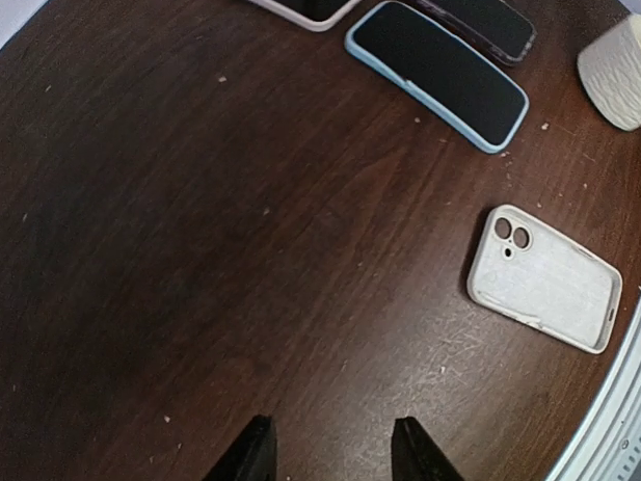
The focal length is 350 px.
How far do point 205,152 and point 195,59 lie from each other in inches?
3.41

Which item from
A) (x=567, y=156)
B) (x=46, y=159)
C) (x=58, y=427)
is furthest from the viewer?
(x=567, y=156)

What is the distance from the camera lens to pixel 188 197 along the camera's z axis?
0.23m

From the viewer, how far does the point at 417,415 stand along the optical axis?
0.21 metres

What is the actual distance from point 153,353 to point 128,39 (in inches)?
10.48

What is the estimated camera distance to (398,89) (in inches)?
9.83

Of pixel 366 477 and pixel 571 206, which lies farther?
pixel 571 206

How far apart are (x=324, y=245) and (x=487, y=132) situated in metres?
0.15

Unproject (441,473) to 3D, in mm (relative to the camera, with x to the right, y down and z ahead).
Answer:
(25, 49, 59)

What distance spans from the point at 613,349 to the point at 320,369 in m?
0.26

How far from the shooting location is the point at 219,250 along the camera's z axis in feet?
0.74

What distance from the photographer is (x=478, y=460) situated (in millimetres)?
209

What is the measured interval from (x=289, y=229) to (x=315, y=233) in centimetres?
1.7

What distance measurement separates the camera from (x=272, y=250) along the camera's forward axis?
22.7 cm

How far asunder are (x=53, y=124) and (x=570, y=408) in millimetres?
506

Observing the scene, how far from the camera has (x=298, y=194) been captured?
23.3 centimetres

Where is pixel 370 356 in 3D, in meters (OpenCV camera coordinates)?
(0.033, 0.076, 0.219)

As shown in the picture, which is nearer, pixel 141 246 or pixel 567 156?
pixel 141 246

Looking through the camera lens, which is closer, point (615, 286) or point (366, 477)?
point (366, 477)

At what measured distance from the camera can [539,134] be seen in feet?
0.83

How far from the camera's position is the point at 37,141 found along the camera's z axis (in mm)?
230

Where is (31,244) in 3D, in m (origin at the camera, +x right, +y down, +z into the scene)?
(-0.234, 0.001, 0.217)

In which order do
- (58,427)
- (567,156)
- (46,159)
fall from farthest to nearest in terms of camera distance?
(567,156) → (46,159) → (58,427)
